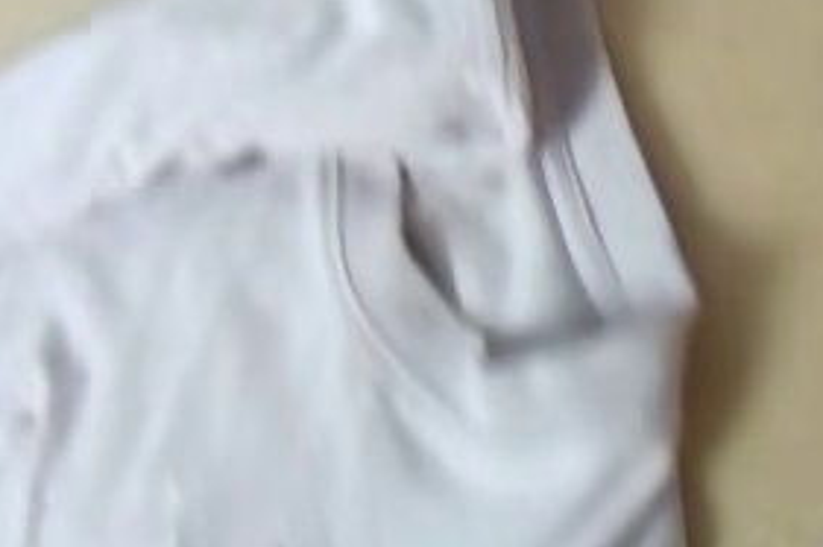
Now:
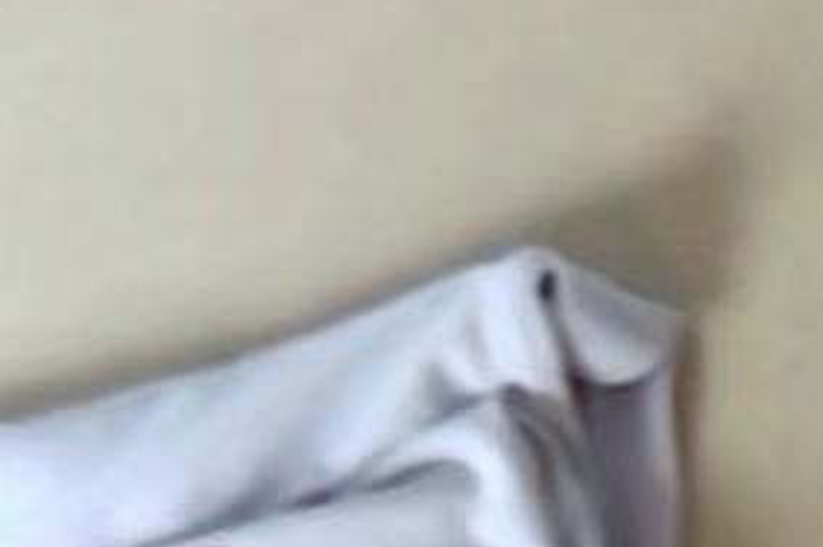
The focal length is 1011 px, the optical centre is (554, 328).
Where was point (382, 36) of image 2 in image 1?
out of view
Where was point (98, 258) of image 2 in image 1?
out of view
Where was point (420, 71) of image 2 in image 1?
out of view
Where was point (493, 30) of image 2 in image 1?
out of view
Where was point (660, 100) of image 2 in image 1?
out of view
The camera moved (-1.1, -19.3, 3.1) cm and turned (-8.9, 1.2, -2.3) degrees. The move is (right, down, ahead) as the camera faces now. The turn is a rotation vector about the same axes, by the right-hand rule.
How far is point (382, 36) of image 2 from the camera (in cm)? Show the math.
Same point in image 1: out of view, so can't triangulate
Depth ~ 27.8 cm
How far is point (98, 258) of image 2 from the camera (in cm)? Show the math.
Same point in image 1: out of view, so can't triangulate
Depth ~ 29.8 cm
